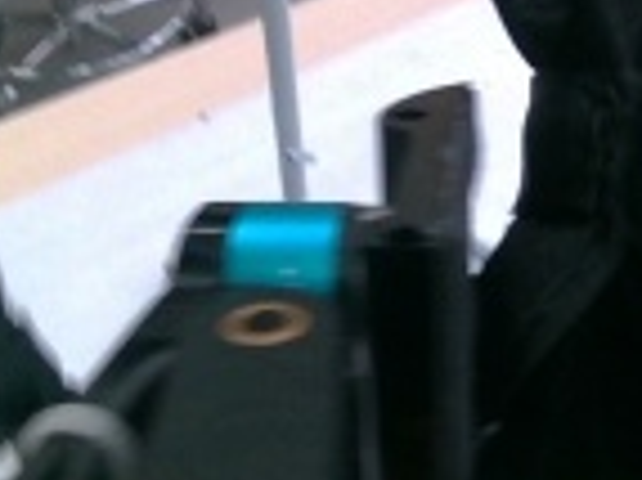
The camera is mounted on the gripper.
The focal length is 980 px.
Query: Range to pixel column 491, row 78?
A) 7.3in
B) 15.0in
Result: B
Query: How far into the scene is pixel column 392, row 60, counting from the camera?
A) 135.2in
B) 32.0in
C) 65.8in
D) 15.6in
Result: D
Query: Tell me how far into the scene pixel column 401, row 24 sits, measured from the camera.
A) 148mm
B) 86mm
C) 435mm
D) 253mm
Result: C
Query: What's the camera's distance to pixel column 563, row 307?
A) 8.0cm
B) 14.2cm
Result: A
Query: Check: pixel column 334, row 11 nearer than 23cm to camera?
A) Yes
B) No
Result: B
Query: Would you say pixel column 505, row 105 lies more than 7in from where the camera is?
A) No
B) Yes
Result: B
